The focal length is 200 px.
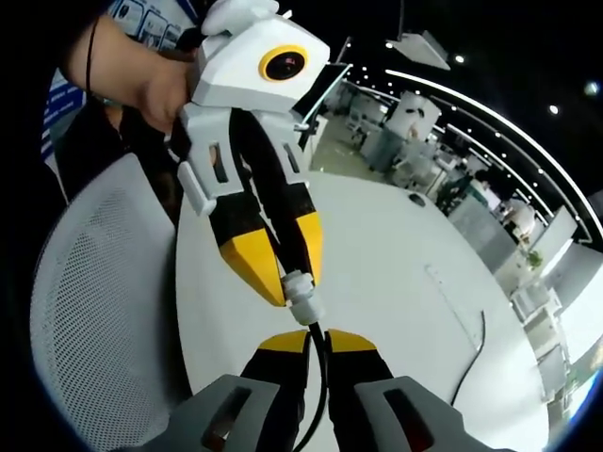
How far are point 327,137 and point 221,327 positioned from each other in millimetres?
4421

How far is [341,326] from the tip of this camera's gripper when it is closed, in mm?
188

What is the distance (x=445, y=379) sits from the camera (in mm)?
245

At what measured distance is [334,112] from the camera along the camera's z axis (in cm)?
475.4

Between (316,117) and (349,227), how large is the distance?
43.7cm

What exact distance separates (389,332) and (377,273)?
0.138 m

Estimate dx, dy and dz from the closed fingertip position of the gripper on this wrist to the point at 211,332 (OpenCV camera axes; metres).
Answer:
(-0.132, 0.066, 0.086)

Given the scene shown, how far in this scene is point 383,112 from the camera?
404.4cm

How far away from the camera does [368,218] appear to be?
0.568m

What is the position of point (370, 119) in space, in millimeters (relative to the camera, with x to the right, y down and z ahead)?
(1524, -2910, 4270)

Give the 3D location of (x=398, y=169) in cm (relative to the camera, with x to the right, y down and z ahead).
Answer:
(153.1, -113.9, 311.5)

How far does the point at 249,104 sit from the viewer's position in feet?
0.332

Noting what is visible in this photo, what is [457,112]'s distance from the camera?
3.169 metres

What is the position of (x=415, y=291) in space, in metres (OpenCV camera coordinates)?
(0.248, 0.135, 0.408)

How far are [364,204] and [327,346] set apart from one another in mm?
577

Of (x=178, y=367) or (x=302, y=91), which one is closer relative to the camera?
(x=302, y=91)

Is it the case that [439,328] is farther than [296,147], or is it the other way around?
[439,328]

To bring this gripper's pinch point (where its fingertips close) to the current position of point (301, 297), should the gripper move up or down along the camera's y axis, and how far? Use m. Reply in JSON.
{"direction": "up", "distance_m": 0.026}

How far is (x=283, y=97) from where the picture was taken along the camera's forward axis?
10.8 centimetres

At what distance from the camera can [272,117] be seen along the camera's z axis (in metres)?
0.124

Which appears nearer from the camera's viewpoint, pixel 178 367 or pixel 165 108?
pixel 165 108

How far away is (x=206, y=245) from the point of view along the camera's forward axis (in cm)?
30.6

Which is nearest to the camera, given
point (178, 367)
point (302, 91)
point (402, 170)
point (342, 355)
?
point (342, 355)

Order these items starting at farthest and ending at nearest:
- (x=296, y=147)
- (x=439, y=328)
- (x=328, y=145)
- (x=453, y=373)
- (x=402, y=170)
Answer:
(x=328, y=145) > (x=402, y=170) > (x=439, y=328) > (x=453, y=373) > (x=296, y=147)

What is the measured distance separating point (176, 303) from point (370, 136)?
426.9 centimetres

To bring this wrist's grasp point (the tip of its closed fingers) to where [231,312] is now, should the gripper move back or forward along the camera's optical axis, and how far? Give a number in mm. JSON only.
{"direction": "forward", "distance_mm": 119}
